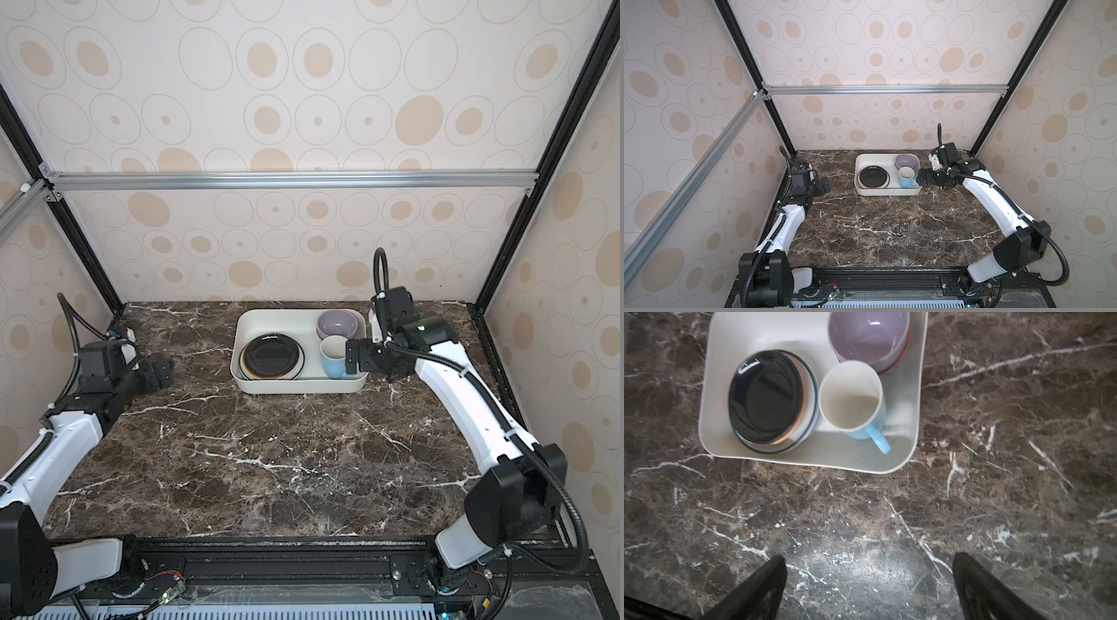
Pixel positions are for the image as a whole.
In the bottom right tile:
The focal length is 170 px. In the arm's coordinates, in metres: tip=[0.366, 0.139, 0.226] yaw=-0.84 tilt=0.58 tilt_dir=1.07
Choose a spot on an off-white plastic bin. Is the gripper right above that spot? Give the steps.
Off-white plastic bin: pixel (842, 453)
Going straight down, the gripper lands at: (894, 505)
Gap right in the picture ≈ -0.095 m
Gap up in the picture ≈ 0.087 m
Picture right, in the arm's axes = (cos(yaw), sin(yaw)) = (cos(-0.84), sin(-0.84)) = (0.667, -0.745)
Picture up, in the arm's axes = (-sin(yaw), cos(yaw)) = (0.745, 0.667)
Move = gap right · picture right + gap up · picture up = -0.095 · (0.667, -0.745) + 0.087 · (0.745, 0.667) = (0.001, 0.129) m
New position = tip + move = (0.366, 0.139) + (0.001, 0.129) = (0.367, 0.268) m
Length of the move = √(0.001² + 0.129²) = 0.129 m
Lined up (within 0.02 m)? 0.129 ≥ 0.02, so no
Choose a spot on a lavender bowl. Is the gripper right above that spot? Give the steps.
Lavender bowl: pixel (869, 335)
Going straight down, the gripper lands at: (894, 505)
Gap right in the picture ≈ -0.033 m
Gap up in the picture ≈ 0.255 m
Picture right, in the arm's axes = (cos(yaw), sin(yaw)) = (cos(-0.84), sin(-0.84)) = (0.667, -0.745)
Picture up, in the arm's axes = (-sin(yaw), cos(yaw)) = (0.745, 0.667)
Move = gap right · picture right + gap up · picture up = -0.033 · (0.667, -0.745) + 0.255 · (0.745, 0.667) = (0.168, 0.195) m
New position = tip + move = (0.366, 0.139) + (0.168, 0.195) = (0.534, 0.334) m
Length of the move = √(0.168² + 0.195²) = 0.257 m
Lined up (within 0.02 m)? 0.257 ≥ 0.02, so no
